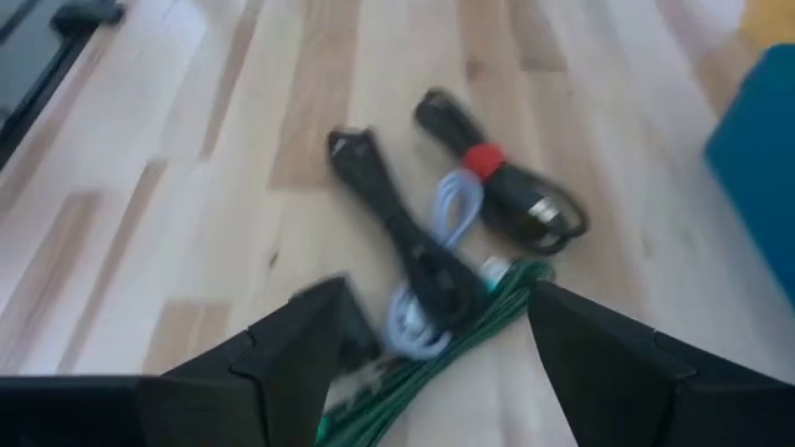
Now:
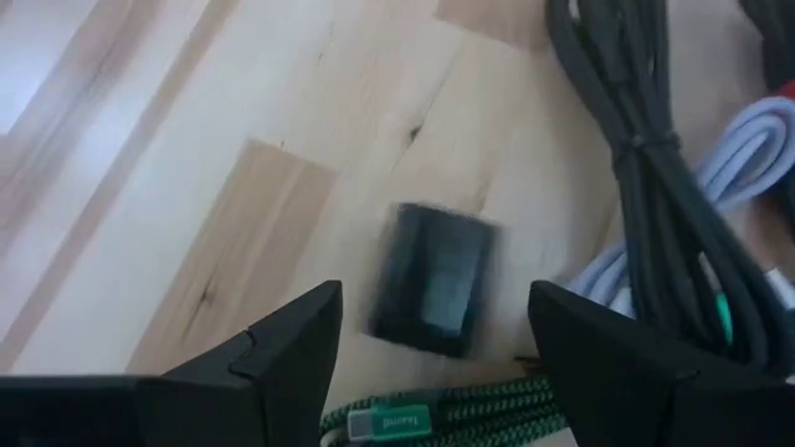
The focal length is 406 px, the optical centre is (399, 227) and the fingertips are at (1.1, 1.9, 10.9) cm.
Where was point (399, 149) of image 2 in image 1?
[266, 274]
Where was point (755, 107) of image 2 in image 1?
[442, 181]
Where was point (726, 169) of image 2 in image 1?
[439, 216]
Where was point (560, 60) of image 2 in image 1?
[345, 187]
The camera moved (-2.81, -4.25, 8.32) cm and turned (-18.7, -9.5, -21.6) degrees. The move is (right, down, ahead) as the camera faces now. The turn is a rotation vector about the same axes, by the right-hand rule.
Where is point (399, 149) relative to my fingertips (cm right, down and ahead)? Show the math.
In image 1: (266, 274)
Lens distortion: small
With the camera's turn undone = (266, 274) rotated by (18.7, 9.5, 21.6) degrees = (350, 104)
Parallax in x = 350 - 399 = -49 px
Pixels from centre = 350 - 399 = -49 px
Depth = (focal length * move right - pixels from centre * move ahead) / parallax = (406 * (-2.81) - (-49) * 8.32) / (-49) = (-1140.86 - (-407.68)) / (-49) = -733.18 / (-49) = 15.0 cm
Right of the camera = (x - centre x) * depth / focal length = (399 - 399) * 15.0 / 406 = 0.0 cm
Down from the camera = (y - centre y) * depth / focal length = (149 - 227) * 15.0 / 406 = -2.9 cm
From the fingertips = (right, down, depth) - fingertips = (0.0, -2.9, 15.0) - (1.1, 1.9, 10.9) = (-1.1, -4.8, 4.1) cm
If I closed now, would that point be between the fingertips? no
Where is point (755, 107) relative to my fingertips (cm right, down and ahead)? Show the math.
In image 1: (442, 181)
Lens distortion: small
With the camera's turn undone = (442, 181) rotated by (18.7, 9.5, 21.6) degrees = (561, 71)
Parallax in x = 561 - 755 = -194 px
Pixels from centre = 561 - 399 = 162 px
Depth = (focal length * move right - pixels from centre * move ahead) / parallax = (406 * (-2.81) - 162 * 8.32) / (-194) = (-1140.86 - 1347.84) / (-194) = -2488.7 / (-194) = 12.8 cm
Right of the camera ≈ 11.4 cm
Down from the camera ≈ -3.8 cm
From the fingertips = (right, down, depth) - fingertips = (11.4, -3.8, 12.8) - (1.1, 1.9, 10.9) = (10.3, -5.7, 1.9) cm
If I closed now, would that point be between the fingertips? no
